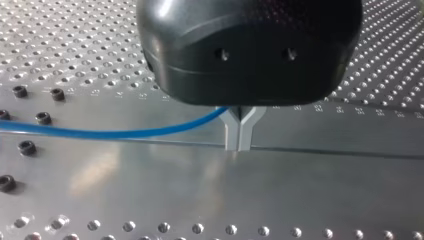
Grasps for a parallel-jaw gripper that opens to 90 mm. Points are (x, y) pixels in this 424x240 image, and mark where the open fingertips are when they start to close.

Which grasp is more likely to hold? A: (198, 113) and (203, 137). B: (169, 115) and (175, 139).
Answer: A

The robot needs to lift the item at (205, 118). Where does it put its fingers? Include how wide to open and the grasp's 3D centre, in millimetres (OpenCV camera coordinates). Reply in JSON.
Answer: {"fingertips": [[198, 110], [201, 141]], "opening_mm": 37, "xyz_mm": [-12, -3, 243]}

